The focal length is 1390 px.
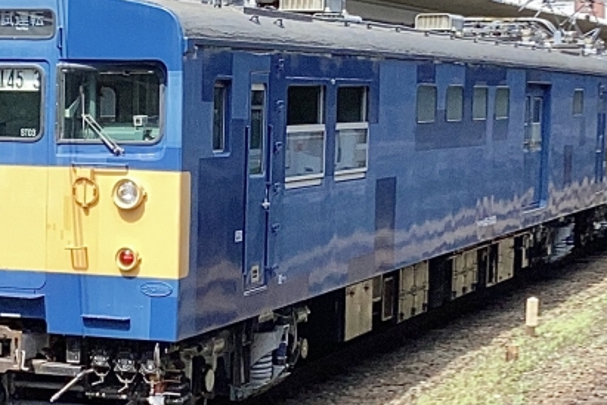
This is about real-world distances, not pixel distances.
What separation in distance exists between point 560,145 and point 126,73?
890 centimetres

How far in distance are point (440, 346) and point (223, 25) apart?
537 centimetres

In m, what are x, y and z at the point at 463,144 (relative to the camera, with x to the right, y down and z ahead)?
(1.48, -0.54, 12.84)

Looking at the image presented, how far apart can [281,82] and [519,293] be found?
7.93m

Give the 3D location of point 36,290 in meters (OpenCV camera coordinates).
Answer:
(-1.58, 0.52, 8.21)

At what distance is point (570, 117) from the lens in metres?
16.6

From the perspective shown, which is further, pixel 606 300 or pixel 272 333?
pixel 606 300

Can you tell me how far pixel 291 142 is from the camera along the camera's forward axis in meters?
9.41

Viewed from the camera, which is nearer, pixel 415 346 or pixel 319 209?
pixel 319 209

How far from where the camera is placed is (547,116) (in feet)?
51.1

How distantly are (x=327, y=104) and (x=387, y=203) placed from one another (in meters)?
1.54

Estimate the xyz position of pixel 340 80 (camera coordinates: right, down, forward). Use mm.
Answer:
(268, -884, 10049)

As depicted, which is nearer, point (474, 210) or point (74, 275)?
point (74, 275)

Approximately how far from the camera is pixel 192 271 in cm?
812

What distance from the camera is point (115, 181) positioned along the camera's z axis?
8.11 metres

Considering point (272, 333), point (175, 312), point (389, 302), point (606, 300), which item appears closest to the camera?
point (175, 312)

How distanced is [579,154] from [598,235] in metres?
3.15

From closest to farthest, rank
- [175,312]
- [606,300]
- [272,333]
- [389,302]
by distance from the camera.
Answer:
[175,312]
[272,333]
[389,302]
[606,300]

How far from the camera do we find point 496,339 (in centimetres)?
1329

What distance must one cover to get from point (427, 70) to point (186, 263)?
14.3 ft

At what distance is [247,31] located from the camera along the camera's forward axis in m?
8.68

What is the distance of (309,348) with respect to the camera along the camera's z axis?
12.4 meters

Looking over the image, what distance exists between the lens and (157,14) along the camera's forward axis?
8.02 metres
